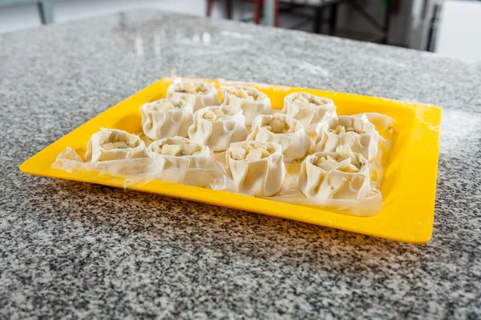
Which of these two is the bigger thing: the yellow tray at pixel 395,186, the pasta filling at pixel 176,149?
the yellow tray
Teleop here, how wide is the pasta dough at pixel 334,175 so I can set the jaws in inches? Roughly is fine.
2 inches
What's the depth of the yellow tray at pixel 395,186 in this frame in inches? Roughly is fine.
20 inches
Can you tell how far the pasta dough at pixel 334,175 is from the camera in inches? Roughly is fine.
20 inches
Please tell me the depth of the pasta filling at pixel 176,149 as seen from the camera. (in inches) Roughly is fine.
21 inches
